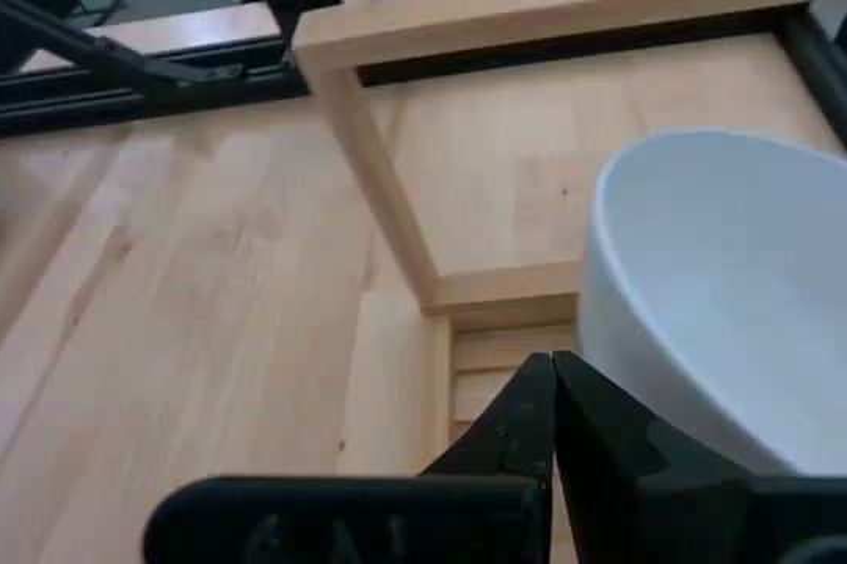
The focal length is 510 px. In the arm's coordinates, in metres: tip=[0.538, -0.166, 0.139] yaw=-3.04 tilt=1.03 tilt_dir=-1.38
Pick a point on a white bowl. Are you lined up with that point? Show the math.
White bowl: pixel (789, 296)
Spot straight below the gripper: (567, 520)
Gap right in the picture ≈ 0.087 m
Gap up in the picture ≈ 0.056 m
Picture right, in the arm's axes = (cos(yaw), sin(yaw)) = (cos(-3.04), sin(-3.04)) = (-0.995, -0.101)
Picture up, in the arm's axes = (-sin(yaw), cos(yaw)) = (0.101, -0.995)
Move = gap right × picture right + gap up × picture up = 0.087 × (-0.995, -0.101) + 0.056 × (0.101, -0.995) = (-0.081, -0.065) m
New position = tip + move = (0.538, -0.166) + (-0.081, -0.065) = (0.457, -0.231) m
Length of the move = √((-0.081)² + (-0.065)²) = 0.104 m
Lined up (within 0.02 m)? 0.104 ≥ 0.02, so no
